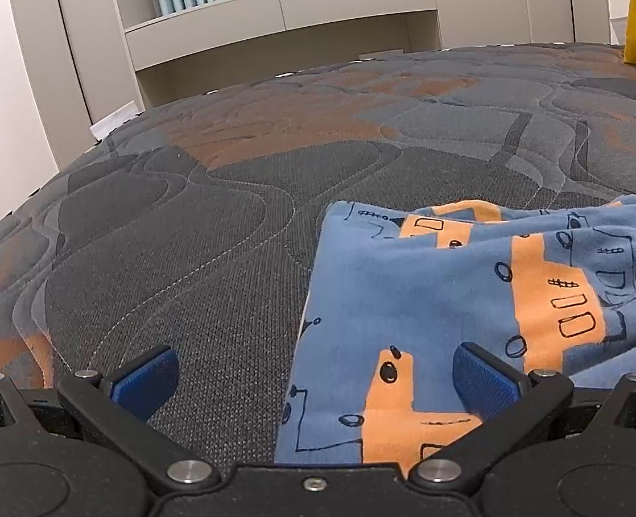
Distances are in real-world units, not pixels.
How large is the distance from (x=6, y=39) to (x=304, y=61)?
151.2 centimetres

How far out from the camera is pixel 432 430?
12.2cm

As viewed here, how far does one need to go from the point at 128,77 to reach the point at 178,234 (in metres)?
1.646

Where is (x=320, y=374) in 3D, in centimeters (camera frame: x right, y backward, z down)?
(0.1, -15.3, 4.3)

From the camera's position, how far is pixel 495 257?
173 mm

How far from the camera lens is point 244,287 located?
0.271m

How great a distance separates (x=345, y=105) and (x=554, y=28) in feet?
5.456

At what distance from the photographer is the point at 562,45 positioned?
3.799 feet

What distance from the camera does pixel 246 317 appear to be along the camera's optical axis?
0.789ft

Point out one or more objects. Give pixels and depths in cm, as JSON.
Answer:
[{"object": "mattress", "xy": [207, 252], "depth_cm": 32.3}]

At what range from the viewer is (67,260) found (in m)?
0.362

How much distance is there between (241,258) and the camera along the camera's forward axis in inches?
12.01

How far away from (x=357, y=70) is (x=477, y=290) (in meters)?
1.044

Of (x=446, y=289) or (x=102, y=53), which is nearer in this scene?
(x=446, y=289)

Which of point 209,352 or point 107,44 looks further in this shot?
point 107,44

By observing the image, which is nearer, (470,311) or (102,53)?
(470,311)

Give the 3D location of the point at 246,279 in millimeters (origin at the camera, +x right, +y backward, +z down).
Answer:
(-47, -278, 14)

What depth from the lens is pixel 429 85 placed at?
74.1cm
